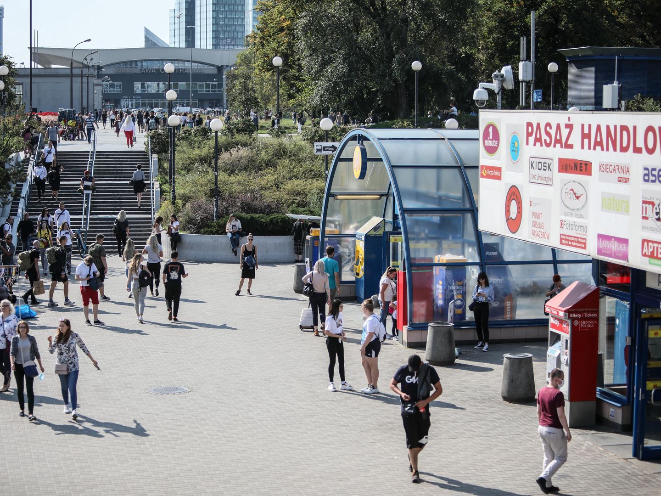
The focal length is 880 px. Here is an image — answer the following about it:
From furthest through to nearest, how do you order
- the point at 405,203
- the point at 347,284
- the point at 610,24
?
the point at 610,24
the point at 347,284
the point at 405,203

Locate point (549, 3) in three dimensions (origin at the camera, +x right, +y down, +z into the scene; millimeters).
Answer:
(13866, -15436, 56014)

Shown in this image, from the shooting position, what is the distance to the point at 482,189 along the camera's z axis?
13889mm

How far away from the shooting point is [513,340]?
17842mm

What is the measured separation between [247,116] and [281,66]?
700 cm

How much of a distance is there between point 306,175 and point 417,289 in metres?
18.7

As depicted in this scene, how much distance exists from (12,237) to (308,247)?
873cm

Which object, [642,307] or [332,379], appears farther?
[332,379]

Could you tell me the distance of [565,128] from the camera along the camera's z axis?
11.5 meters

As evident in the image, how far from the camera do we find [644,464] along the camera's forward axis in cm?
1106

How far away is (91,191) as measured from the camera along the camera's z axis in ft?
110

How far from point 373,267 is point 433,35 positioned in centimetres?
2608

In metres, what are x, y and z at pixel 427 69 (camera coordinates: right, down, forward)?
(4.96, -9.13, 45.13)

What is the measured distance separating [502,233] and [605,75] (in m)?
32.1

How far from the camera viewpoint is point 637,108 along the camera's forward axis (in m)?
44.2

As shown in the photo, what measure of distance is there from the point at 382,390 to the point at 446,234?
468cm

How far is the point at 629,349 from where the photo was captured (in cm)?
1197

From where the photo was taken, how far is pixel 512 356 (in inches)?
538

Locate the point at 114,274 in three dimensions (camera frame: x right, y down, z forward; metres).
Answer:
(-6.34, 0.79, 25.89)

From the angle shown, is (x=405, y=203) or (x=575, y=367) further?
(x=405, y=203)

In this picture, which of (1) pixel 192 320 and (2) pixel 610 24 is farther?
(2) pixel 610 24

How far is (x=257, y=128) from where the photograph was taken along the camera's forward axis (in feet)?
151

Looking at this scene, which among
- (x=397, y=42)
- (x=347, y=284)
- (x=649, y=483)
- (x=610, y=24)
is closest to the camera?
(x=649, y=483)
